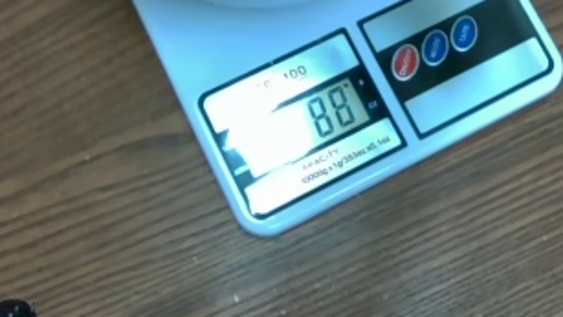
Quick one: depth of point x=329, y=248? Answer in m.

0.247

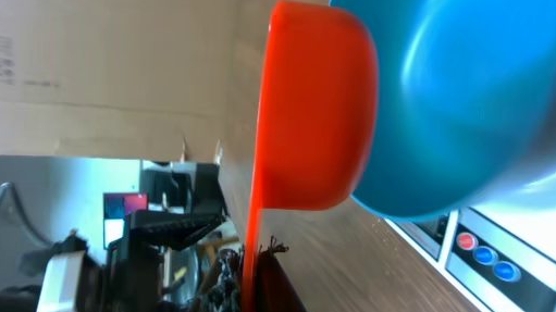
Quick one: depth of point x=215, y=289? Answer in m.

0.071

